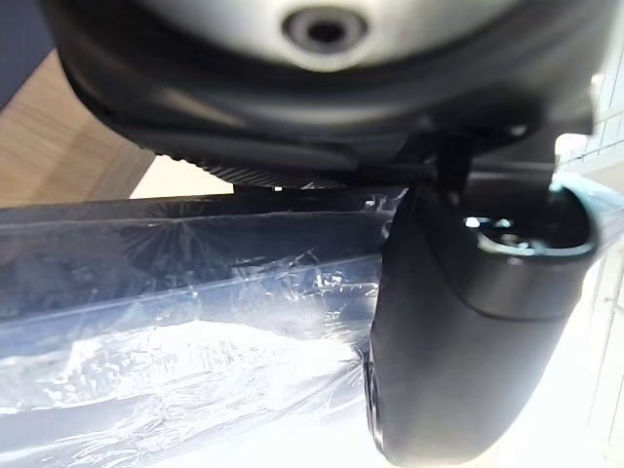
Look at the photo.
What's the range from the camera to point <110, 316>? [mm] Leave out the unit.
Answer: 64
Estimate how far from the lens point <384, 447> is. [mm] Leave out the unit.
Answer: 84
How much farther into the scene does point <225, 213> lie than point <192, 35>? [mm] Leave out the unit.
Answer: 36
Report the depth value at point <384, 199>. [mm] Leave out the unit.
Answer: 85
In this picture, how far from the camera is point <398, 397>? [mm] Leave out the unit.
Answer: 72
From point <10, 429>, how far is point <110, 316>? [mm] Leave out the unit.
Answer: 43
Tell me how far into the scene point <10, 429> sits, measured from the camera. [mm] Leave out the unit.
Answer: 69
